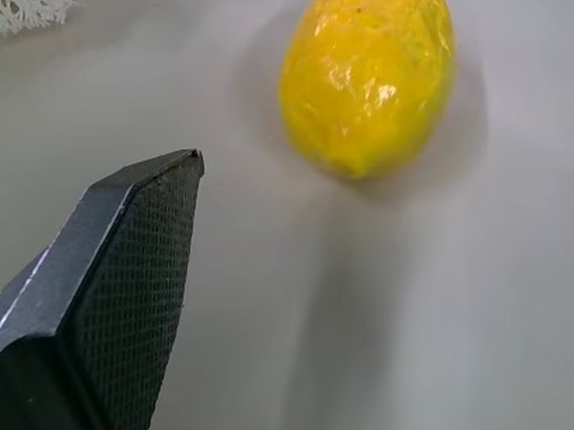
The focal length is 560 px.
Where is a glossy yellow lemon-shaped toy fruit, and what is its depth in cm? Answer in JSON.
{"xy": [365, 68], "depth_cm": 14.2}
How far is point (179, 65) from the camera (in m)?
0.189
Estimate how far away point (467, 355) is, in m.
0.133
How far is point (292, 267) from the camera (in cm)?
14.4
